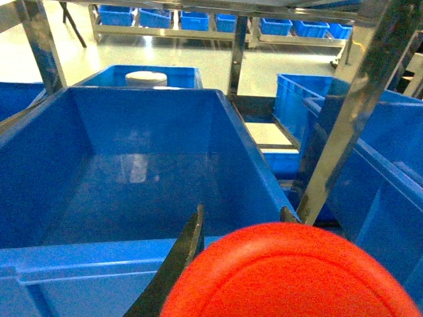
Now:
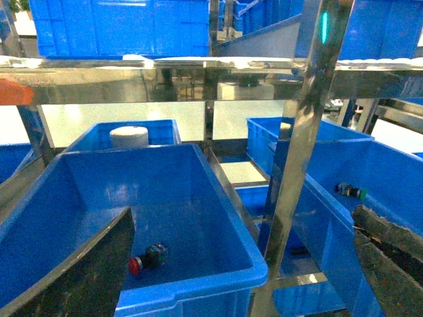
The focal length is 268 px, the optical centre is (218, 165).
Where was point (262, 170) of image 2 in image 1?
[288, 133]
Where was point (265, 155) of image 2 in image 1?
[294, 116]
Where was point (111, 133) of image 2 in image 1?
[127, 76]
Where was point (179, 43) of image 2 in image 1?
out of view
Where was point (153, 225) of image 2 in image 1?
[164, 177]
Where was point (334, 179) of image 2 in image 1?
[373, 148]
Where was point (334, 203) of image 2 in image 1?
[388, 168]
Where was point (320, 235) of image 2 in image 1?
[360, 206]
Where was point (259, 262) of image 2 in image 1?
hidden
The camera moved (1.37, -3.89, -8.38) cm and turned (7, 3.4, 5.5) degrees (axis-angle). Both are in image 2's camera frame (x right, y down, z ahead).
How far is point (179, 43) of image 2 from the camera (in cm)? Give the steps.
Same point in image 1: out of view, so can't triangulate
Depth by eye ≈ 64.4 cm
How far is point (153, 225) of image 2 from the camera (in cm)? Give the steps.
Same point in image 1: (164, 177)
Lens distortion: small
Without the rotation = (164, 177) rotated by (-7, -3.4, -5.5) degrees = (149, 217)
Disparity in y = 217 - 225 = -8 px, too small to triangulate
Depth by eye ≈ 66.8 cm
